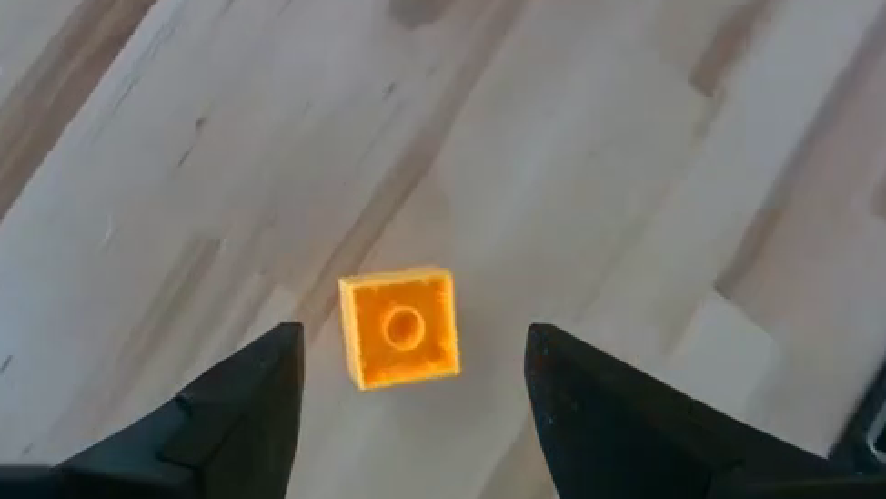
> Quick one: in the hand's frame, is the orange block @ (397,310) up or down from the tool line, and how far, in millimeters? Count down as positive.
23
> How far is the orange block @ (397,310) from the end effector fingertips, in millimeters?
71
